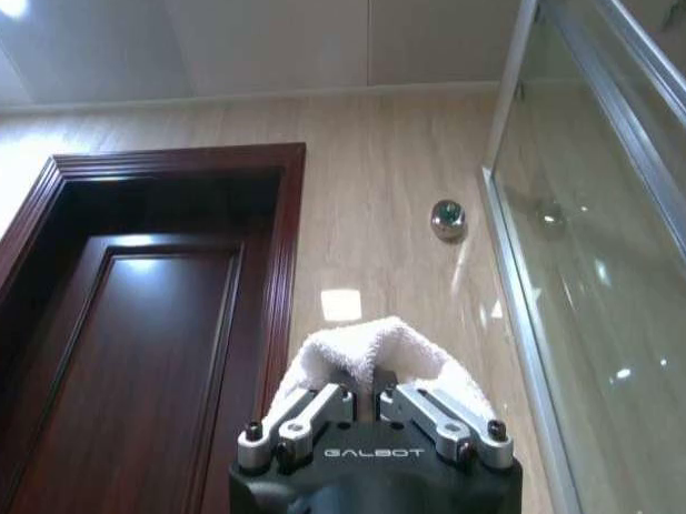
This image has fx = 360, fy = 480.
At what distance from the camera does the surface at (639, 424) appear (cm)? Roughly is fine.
Depth: 49 centimeters.
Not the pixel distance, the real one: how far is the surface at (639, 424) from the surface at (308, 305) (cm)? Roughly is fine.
61 centimeters
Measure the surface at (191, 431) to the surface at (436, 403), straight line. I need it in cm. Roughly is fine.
I get 82 centimeters.
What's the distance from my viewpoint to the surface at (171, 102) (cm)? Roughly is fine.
I'd say 126 centimeters.
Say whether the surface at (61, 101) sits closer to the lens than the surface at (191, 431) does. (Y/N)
N
